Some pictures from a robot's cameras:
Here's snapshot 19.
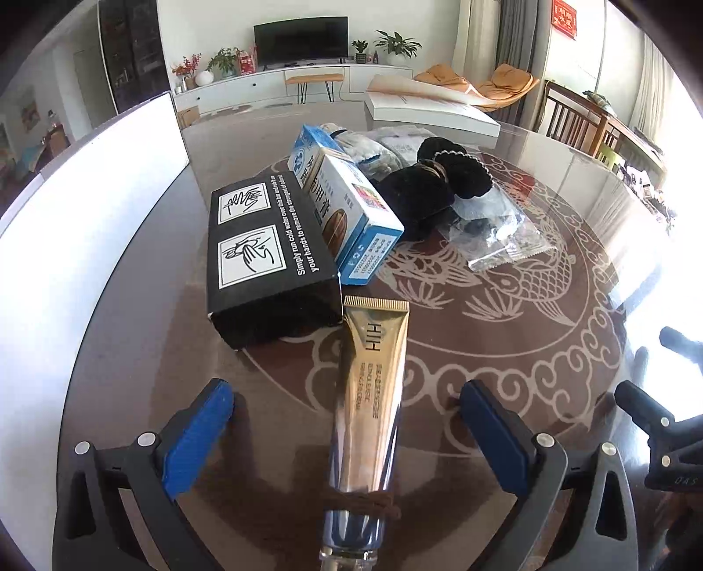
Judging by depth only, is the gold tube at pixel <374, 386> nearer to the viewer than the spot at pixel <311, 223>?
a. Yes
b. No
a
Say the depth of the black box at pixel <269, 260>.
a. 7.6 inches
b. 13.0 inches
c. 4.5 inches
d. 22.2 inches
c
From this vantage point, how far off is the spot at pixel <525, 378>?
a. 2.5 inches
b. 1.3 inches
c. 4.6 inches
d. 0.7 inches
c
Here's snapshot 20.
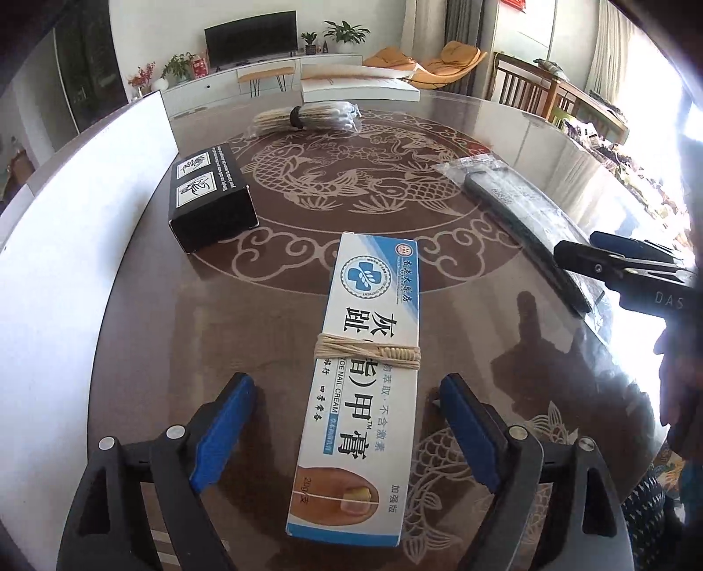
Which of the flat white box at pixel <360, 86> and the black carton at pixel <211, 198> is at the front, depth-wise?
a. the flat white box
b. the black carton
b
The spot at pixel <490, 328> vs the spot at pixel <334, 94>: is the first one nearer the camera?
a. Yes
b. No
a
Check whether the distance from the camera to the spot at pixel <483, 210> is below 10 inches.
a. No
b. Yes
b
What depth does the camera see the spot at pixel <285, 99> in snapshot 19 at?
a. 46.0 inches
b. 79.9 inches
b
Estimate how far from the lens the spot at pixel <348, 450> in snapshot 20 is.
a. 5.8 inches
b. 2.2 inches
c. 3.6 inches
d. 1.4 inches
c
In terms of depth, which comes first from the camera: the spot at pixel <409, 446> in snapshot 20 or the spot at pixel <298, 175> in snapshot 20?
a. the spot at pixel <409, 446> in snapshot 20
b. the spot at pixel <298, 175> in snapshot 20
a
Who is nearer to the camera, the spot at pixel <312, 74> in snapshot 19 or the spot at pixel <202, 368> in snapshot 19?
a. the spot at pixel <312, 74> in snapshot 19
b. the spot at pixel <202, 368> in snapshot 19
b
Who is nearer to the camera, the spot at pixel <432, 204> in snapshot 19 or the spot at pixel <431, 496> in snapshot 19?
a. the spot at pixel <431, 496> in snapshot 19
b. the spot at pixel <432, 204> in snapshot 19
a
